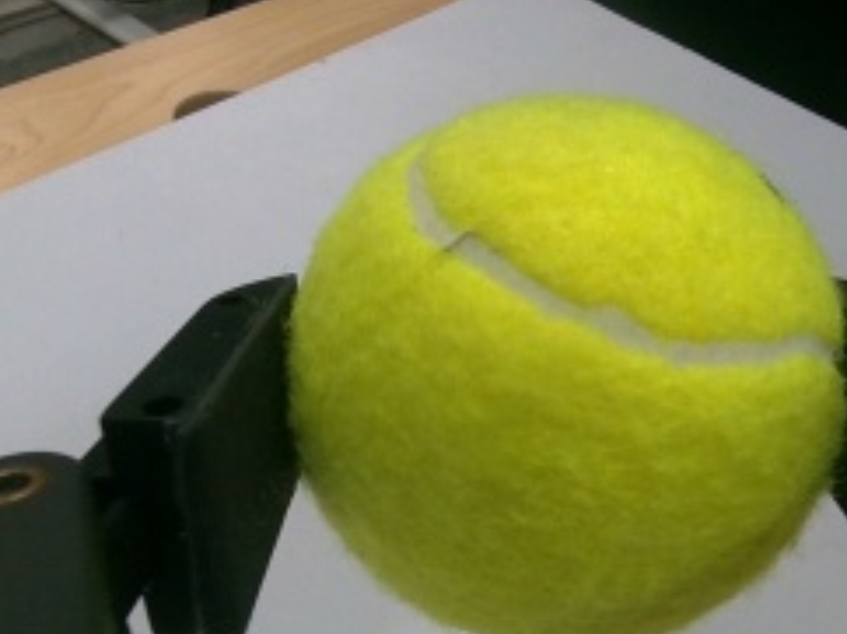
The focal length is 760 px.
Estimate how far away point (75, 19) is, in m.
1.63
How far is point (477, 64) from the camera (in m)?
0.43
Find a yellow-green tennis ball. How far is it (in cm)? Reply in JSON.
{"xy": [565, 317], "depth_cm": 7.5}
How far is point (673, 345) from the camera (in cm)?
7.6
